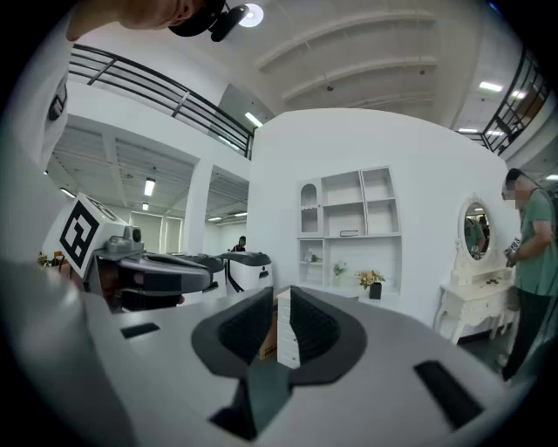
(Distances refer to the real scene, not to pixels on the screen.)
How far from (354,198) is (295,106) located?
16.460 ft

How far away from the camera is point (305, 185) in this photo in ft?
4.763

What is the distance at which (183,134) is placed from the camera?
1410 millimetres

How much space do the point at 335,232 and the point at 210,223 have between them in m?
6.510

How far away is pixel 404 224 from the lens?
3.333 ft

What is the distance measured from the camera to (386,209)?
3.795 feet

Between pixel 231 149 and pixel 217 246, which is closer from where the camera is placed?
pixel 231 149

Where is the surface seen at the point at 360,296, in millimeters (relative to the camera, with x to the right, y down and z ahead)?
(671, 622, 944)

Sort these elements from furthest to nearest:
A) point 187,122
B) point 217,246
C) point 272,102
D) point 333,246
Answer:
point 217,246, point 272,102, point 187,122, point 333,246

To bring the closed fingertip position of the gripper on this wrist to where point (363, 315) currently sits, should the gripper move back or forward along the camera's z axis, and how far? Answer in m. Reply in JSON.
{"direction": "back", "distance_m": 0.050}

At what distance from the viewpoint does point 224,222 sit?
6.051 meters

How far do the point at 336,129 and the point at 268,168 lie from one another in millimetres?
1243

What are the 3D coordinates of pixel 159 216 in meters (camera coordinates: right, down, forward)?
(-5.519, -0.289, 4.675)

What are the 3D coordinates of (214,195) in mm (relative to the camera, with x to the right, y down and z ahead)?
(-1936, -793, 3543)

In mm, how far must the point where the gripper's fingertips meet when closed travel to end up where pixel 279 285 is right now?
1859

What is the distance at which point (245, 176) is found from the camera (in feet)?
7.891

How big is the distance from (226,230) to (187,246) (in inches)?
186.87

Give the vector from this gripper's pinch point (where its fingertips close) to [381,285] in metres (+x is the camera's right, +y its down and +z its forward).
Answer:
(0.794, 0.434, 0.734)

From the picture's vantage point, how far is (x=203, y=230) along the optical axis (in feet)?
5.461

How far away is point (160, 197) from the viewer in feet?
11.014

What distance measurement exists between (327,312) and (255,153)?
9.451ft

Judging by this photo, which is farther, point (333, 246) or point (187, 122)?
point (187, 122)

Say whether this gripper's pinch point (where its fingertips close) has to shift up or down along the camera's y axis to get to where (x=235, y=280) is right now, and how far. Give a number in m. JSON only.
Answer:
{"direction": "down", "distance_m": 0.573}

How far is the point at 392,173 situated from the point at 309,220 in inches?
37.10

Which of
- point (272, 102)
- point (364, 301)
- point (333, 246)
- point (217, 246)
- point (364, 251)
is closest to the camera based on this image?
point (364, 301)

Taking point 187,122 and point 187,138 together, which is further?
point 187,122

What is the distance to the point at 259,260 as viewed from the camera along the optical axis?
4.811ft
